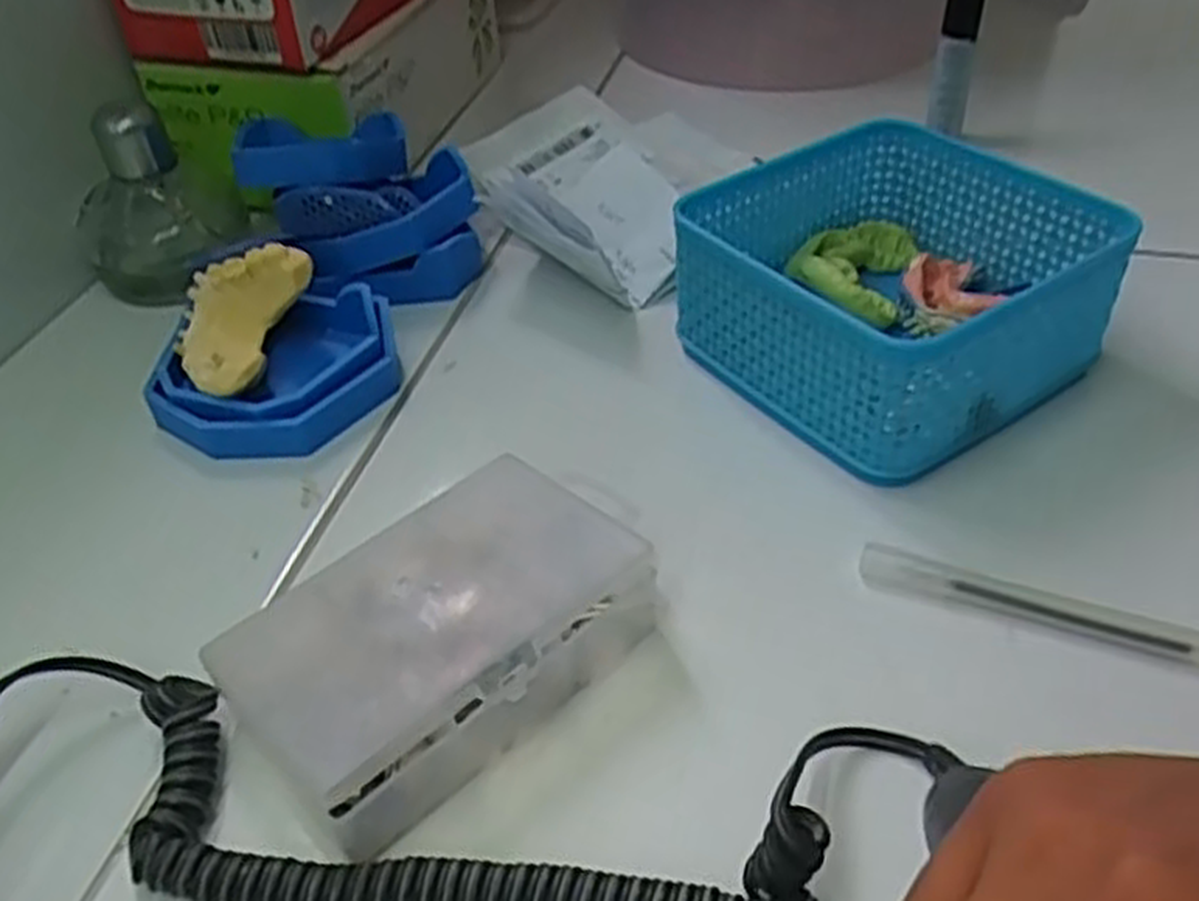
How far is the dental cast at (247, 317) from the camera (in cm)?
40.8
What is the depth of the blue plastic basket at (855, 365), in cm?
40.4
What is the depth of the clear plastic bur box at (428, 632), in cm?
30.4
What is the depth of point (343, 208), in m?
0.45
